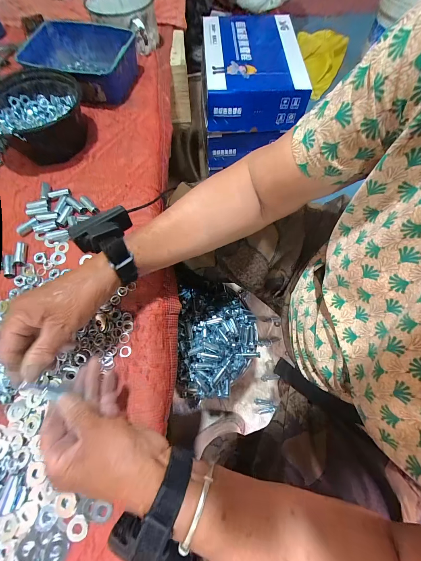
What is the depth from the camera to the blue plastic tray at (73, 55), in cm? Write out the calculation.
Edge pixels: (16, 53), (138, 75)
Real size across the line of sight ~ 25.1 cm
Size in the image = sqrt((138 - 16)**2 + (75 - 53)**2) = 124 px
Focal length ~ 250 px
Depth = focal length * real size / size in the image = 250 * 25.1 / 124 = 50.6 cm
